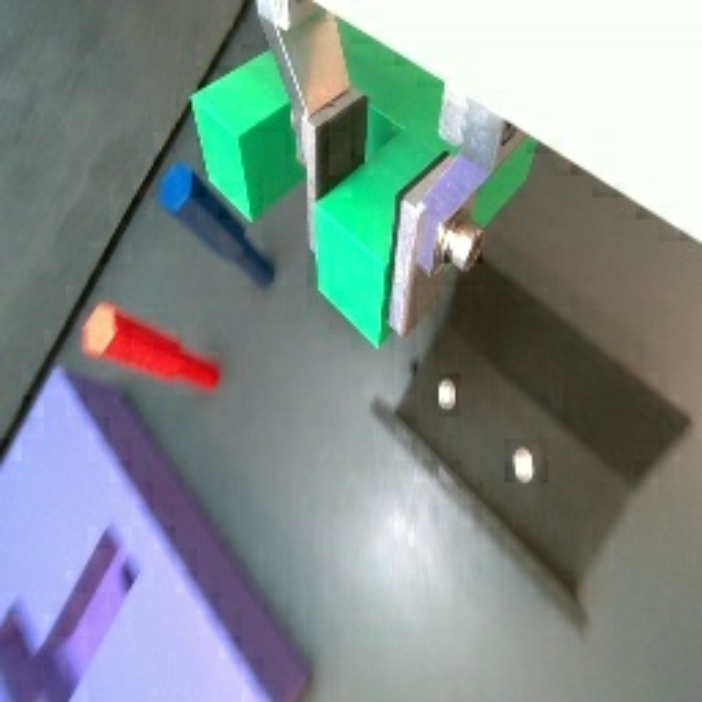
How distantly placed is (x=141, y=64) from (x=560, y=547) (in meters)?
0.41

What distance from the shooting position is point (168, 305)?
351 millimetres

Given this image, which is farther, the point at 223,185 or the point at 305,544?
the point at 305,544

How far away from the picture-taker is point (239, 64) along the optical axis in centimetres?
37.2

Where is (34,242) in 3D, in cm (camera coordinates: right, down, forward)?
(-25.8, -7.0, 35.5)

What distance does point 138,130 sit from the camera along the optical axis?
0.37 metres

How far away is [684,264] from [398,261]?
0.669 feet

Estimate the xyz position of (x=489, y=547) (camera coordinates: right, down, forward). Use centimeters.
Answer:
(8.3, 8.2, 24.2)

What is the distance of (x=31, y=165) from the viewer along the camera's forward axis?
1.126ft

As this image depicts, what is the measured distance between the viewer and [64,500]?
28.0cm

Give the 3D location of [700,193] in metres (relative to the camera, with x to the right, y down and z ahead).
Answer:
(0.051, -0.017, 0.060)

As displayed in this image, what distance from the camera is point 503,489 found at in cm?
23.8

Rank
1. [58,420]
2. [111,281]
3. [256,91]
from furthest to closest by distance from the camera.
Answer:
[111,281] → [58,420] → [256,91]

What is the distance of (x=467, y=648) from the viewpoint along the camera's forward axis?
236 millimetres

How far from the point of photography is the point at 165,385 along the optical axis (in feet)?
1.11

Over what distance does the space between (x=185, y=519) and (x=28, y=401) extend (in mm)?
212

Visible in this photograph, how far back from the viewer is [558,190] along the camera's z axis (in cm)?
26.3

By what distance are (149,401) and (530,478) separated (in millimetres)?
278

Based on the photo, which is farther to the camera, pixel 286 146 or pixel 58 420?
pixel 58 420

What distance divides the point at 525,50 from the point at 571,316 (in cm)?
21.0

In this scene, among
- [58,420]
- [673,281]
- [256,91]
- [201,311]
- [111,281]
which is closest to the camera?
[256,91]

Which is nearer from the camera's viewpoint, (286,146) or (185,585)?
(286,146)

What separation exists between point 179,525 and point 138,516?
26 millimetres
